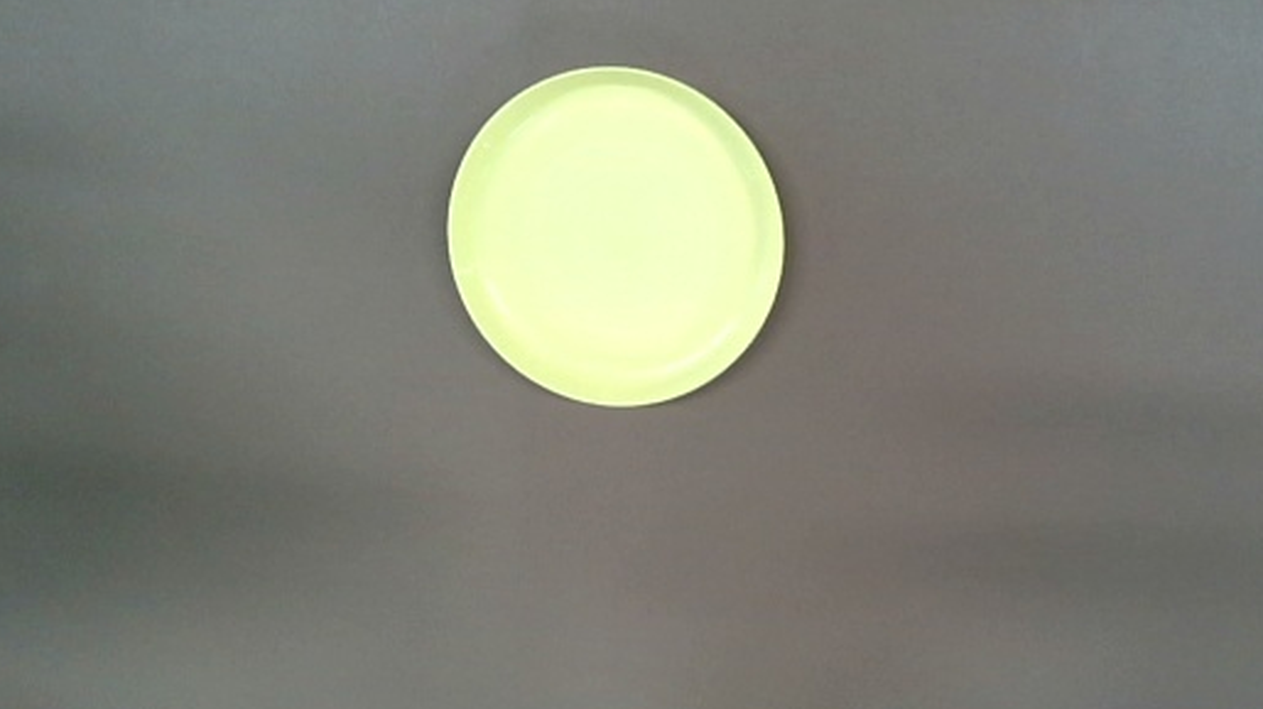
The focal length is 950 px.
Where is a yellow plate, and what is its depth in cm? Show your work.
Position in the image: (616, 222)
Edge pixels: (616, 69), (616, 406)
Span in pixels = 406 - 69 = 337 px
Real span ≈ 18.5 cm
Depth = focal length * real span / span in pixels = 950 * 18.5 / 337 = 52.2 cm
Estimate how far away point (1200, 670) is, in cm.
62.5
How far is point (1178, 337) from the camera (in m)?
0.56
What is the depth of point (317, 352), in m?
0.56
